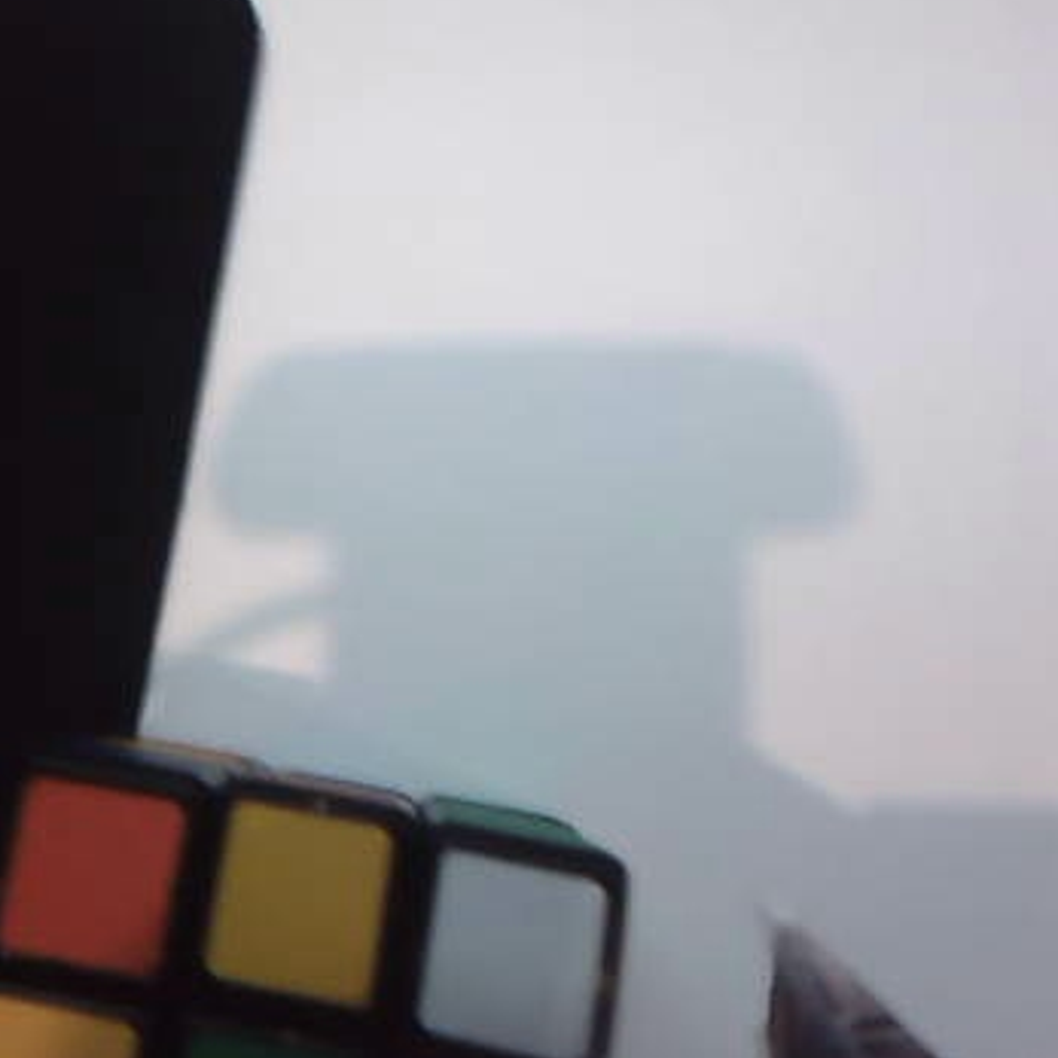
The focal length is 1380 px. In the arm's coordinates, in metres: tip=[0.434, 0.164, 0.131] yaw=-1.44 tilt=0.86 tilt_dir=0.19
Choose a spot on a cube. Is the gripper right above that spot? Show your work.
Cube: pixel (525, 900)
Going straight down, the gripper lands at: (290, 901)
Gap right in the picture ≈ 0.022 m
Gap up in the picture ≈ 0.000 m
Picture right, in the arm's axes = (cos(yaw), sin(yaw)) = (cos(-1.44), sin(-1.44)) = (0.130, -0.991)
Picture up, in the arm's axes = (-sin(yaw), cos(yaw)) = (0.991, 0.130)
Move = gap right × picture right + gap up × picture up = 0.022 × (0.130, -0.991) + 0.000 × (0.991, 0.130) = (0.003, -0.022) m
Goal = tip + move = (0.434, 0.164) + (0.003, -0.022) = (0.437, 0.142) m
Distance to move = √(0.003² + (-0.022)²) = 0.022 m
Lined up (within 0.02 m)? 0.022 ≥ 0.02, so no
